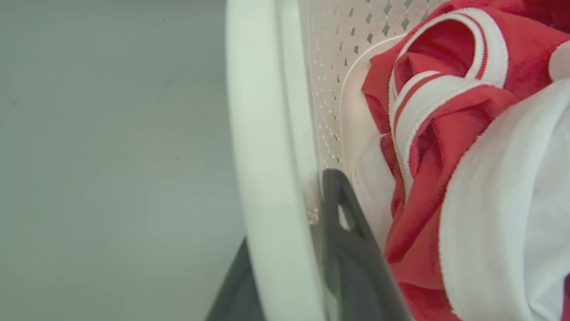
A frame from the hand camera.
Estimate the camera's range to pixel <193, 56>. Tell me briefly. Looks like 26.5 centimetres.
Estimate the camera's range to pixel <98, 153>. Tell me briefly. Looks like 25.4 centimetres.
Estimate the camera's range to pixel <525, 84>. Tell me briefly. Looks like 16.2 centimetres.
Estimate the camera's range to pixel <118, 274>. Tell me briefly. Looks like 23.6 centimetres.
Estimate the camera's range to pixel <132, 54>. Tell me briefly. Looks like 26.7 centimetres.
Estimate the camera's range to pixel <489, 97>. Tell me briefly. Looks like 14.6 centimetres.
